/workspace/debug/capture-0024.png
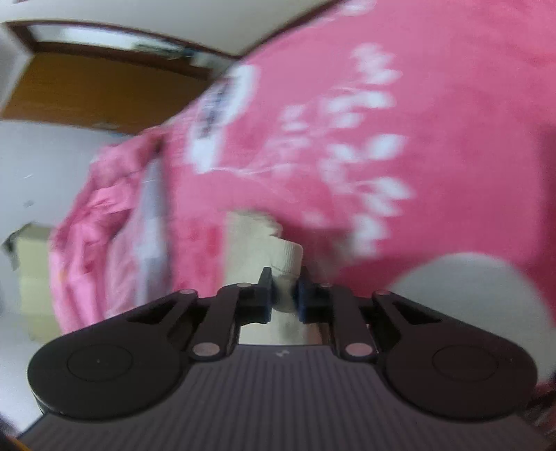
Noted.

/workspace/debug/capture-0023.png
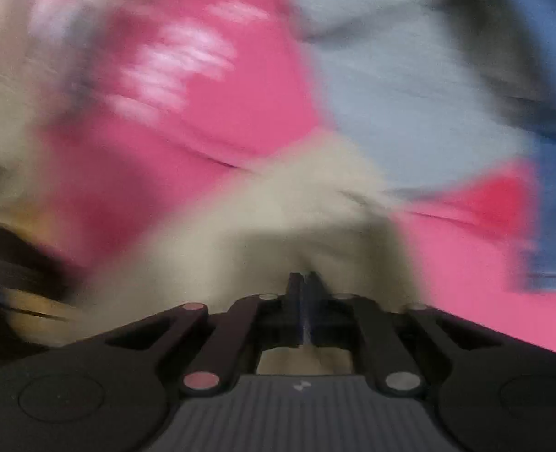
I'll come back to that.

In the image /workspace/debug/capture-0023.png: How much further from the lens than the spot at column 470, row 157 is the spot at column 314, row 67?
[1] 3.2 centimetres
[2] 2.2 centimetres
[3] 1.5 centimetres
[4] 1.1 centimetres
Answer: 1
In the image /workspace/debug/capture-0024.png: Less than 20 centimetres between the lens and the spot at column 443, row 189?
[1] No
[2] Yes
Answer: 2
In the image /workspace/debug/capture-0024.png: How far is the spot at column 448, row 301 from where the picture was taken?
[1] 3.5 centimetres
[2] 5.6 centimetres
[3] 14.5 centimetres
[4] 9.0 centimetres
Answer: 4
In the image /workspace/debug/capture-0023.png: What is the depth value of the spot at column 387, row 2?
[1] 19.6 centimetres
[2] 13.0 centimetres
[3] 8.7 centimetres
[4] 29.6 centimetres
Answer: 1
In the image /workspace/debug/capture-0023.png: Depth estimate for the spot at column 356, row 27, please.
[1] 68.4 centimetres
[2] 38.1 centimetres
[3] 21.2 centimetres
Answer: 3
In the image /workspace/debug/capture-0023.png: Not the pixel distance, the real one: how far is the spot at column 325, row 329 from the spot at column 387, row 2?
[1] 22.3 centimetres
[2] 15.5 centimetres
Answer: 1
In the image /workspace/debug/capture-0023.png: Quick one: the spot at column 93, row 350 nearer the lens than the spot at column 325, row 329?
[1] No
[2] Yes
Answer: 2
